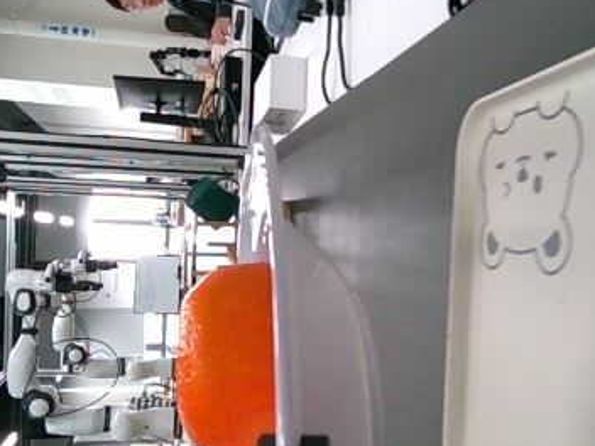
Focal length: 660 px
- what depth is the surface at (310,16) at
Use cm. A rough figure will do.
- 110cm, roughly.
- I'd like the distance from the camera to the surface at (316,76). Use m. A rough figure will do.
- Approximately 1.06m.
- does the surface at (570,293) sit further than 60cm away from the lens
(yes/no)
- no
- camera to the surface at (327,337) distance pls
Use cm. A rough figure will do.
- Roughly 17cm.
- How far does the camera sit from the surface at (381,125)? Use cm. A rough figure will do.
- Its depth is about 68cm.
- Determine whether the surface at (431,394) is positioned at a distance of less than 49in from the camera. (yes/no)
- yes
